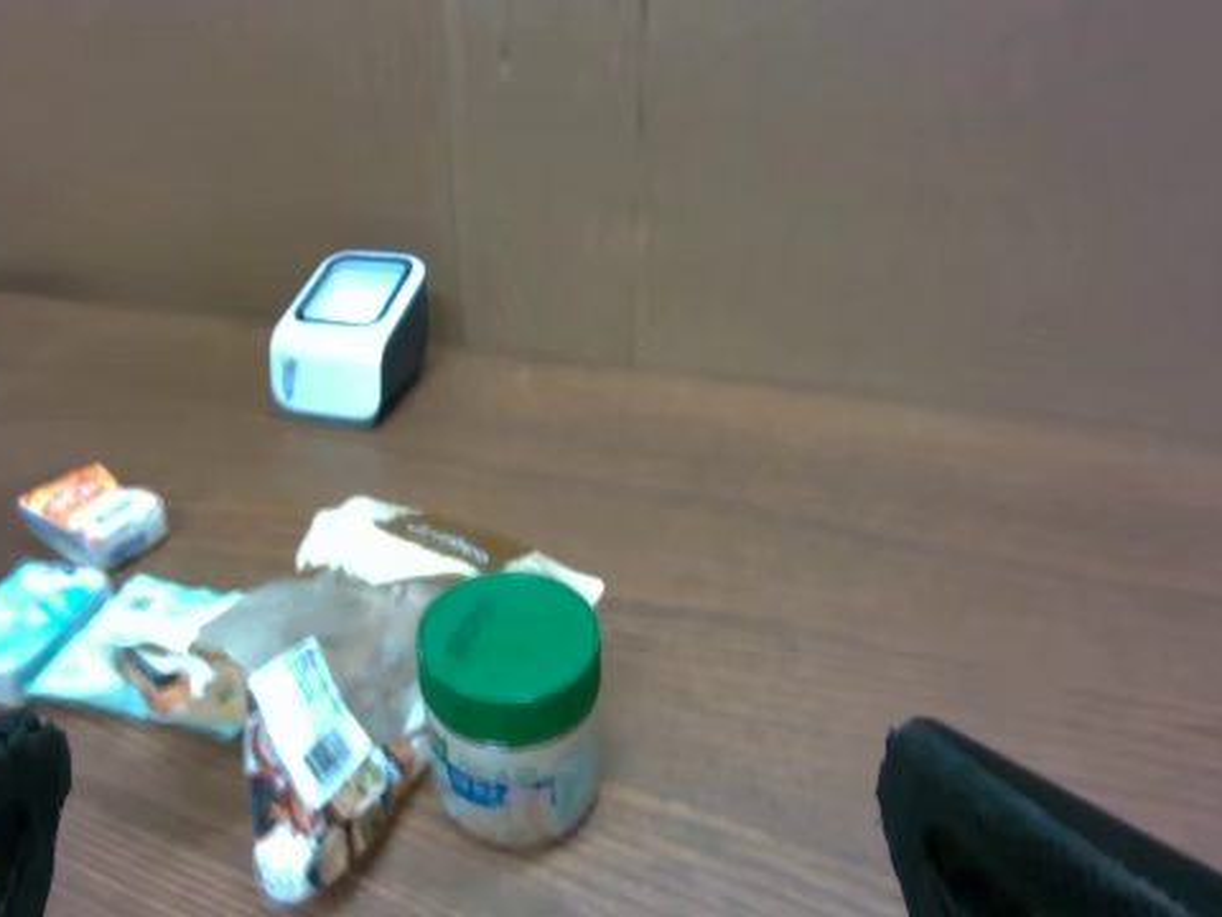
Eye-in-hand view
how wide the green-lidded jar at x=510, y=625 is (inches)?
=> 2.2 inches
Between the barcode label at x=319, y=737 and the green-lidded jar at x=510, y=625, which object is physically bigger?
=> the green-lidded jar
